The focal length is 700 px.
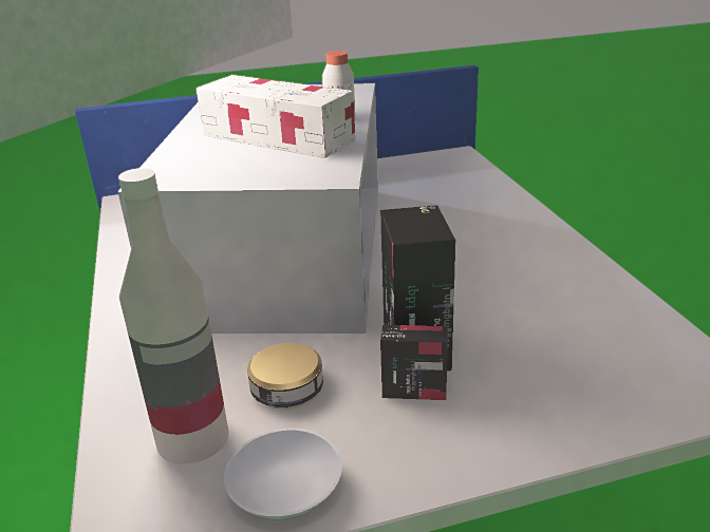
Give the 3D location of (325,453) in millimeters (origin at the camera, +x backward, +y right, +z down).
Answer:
(-700, -29, 187)

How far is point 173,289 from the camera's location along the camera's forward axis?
2.074 feet

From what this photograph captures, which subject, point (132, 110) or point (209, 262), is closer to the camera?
point (209, 262)

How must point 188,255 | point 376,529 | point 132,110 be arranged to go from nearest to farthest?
point 376,529 < point 188,255 < point 132,110

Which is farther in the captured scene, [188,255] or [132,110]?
[132,110]

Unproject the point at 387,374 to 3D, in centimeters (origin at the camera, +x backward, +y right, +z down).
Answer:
(-77.5, 3.6, 12.0)

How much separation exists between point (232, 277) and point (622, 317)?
19.95 inches

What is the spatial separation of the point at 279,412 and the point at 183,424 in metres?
0.122

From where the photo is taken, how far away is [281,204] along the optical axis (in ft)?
2.695

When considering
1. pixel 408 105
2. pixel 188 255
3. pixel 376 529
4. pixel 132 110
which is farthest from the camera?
pixel 408 105

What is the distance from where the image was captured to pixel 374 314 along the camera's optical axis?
0.944 metres

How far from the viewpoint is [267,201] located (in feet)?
2.692

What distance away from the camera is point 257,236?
84.5cm

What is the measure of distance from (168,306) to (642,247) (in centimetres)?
224.7

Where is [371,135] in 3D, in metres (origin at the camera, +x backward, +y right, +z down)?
(-1.224, 0.029, -0.228)

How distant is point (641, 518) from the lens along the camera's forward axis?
148.6 cm

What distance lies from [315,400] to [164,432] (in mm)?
173

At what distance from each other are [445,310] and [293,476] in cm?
24.5

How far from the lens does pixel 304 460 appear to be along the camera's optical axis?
27.86 inches

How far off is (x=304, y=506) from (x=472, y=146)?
1.008 metres

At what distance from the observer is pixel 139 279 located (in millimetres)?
626

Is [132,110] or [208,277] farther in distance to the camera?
[132,110]

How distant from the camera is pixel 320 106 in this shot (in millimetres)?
862
